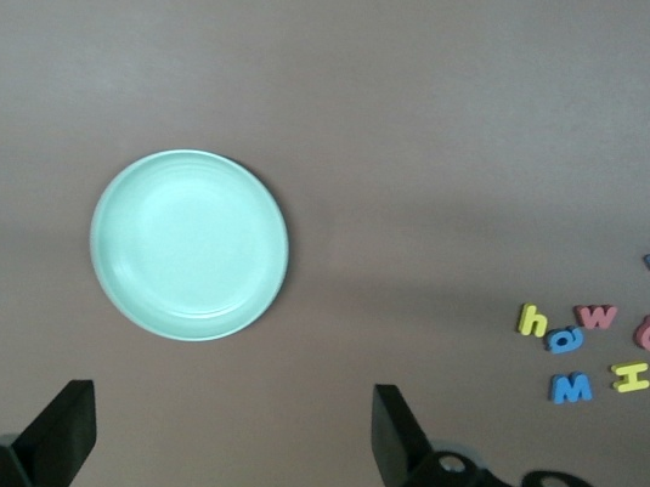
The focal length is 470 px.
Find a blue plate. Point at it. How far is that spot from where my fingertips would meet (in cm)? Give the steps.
Where the fingertips would meet: at (235, 406), depth ≈ 16.4 cm
Blue plate: at (190, 238), depth ≈ 49.6 cm
Forward = object depth - fingertip depth = 49.6 - 16.4 = 33.2 cm
Right of the fingertips ≈ -6.8 cm
Down from the fingertips ≈ -5.2 cm
Total distance = sqrt(forward^2 + right^2 + down^2) = sqrt(33.2^2 + (-6.8)^2 + (-5.2)^2) = 34.3 cm
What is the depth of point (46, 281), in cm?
51.9
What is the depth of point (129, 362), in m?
0.533
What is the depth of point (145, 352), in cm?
53.0
